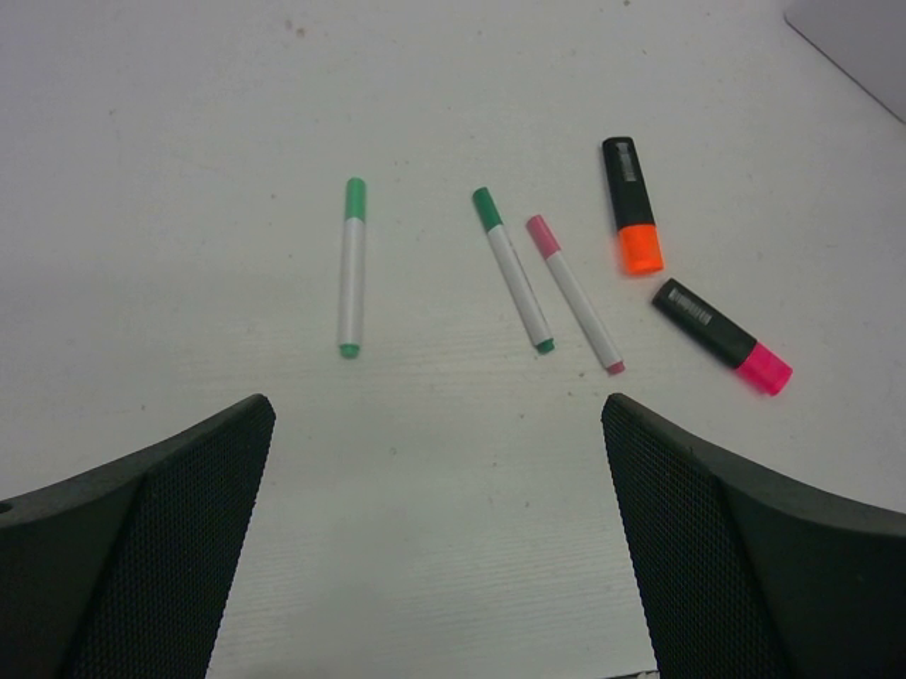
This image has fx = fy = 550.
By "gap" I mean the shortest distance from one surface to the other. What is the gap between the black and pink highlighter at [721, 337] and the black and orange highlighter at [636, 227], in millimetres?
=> 10
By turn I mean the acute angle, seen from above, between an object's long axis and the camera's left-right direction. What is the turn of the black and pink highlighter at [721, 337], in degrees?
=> 39
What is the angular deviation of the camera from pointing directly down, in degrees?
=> 14
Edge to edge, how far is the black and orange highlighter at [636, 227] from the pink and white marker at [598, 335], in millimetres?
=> 36
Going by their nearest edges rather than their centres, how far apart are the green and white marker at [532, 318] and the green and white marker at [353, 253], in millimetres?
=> 74
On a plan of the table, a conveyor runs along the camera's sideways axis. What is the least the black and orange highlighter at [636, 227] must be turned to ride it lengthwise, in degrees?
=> 82
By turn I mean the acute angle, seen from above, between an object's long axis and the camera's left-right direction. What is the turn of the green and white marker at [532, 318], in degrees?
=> 68
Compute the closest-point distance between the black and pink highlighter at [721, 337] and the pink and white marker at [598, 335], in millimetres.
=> 40
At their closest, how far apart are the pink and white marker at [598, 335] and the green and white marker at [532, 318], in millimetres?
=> 17
